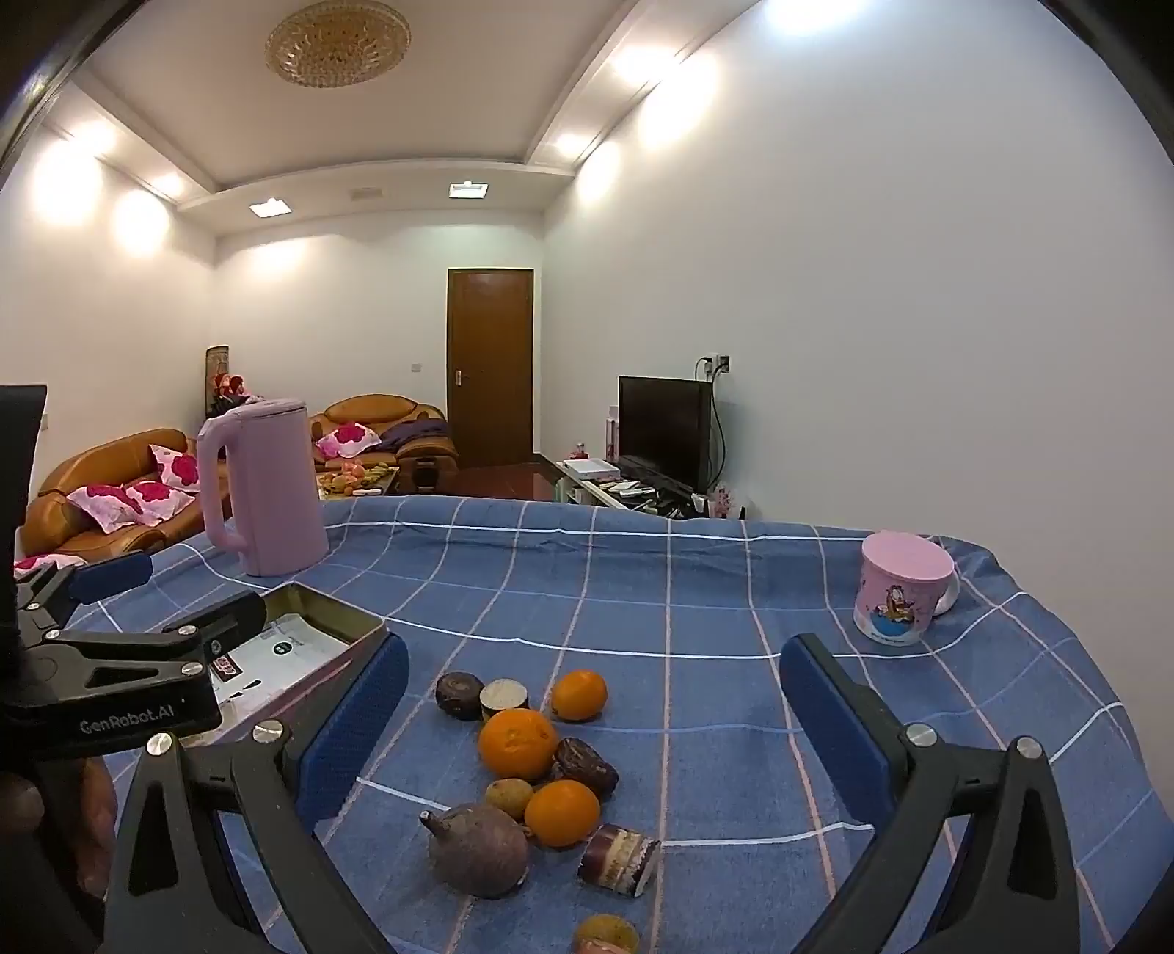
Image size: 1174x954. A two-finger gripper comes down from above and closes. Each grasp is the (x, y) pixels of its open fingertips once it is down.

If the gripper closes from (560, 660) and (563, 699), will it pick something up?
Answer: No

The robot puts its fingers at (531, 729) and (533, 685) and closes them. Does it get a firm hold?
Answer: No

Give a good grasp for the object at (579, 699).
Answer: [[538, 704], [617, 704]]

